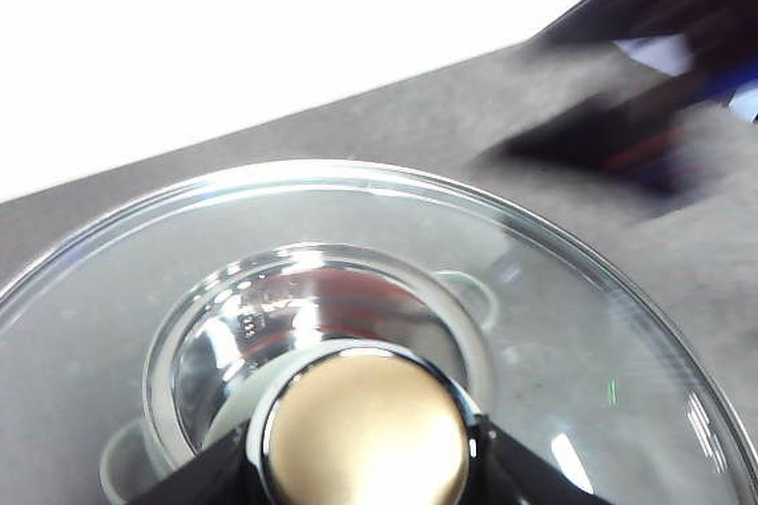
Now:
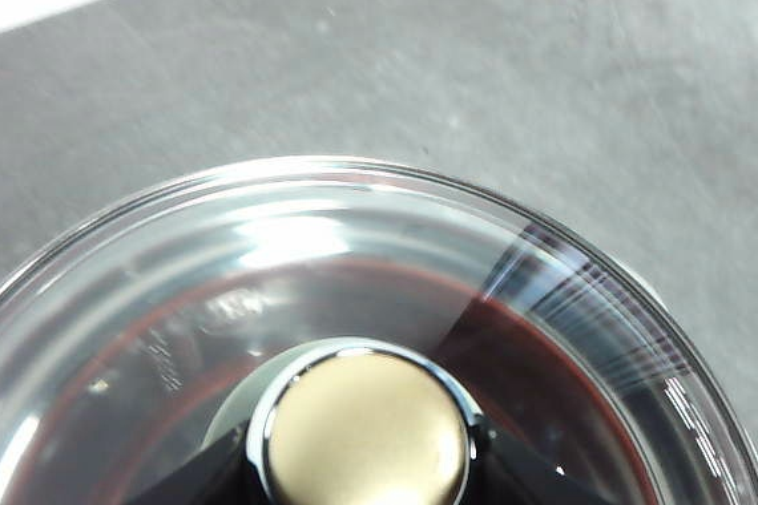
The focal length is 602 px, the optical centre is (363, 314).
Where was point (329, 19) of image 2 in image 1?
[359, 160]
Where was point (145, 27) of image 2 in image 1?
[245, 163]
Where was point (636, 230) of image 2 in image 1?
[543, 290]
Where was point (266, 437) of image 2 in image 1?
moved
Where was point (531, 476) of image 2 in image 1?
on the gripper
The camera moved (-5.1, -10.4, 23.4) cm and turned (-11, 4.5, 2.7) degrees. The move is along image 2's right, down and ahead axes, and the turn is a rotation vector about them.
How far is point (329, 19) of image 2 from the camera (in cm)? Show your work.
Same point in image 1: (359, 160)
Lens distortion: small
Without the rotation = (359, 160) rotated by (11, -4.5, -2.7) degrees = (299, 29)
Disparity in x = 299 - 329 = -30 px
Pixels from centre = 299 - 363 = -64 px
Depth = (focal length * move right - pixels from centre * move ahead) / disparity = (602 * (-5.1) - (-64) * 23.4) / (-30) = (-3070.2 - (-1497.6)) / (-30) = -1572.6 / (-30) = 52.4 cm
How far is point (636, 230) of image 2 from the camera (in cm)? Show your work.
Same point in image 1: (543, 290)
Lens distortion: small
Without the rotation = (543, 290) rotated by (11, -4.5, -2.7) degrees = (493, 166)
Disparity in x = 493 - 636 = -143 px
Pixels from centre = 493 - 363 = 130 px
Depth = (focal length * move right - pixels from centre * move ahead) / disparity = (602 * (-5.1) - 130 * 23.4) / (-143) = (-3070.2 - 3042) / (-143) = -6112.2 / (-143) = 42.7 cm
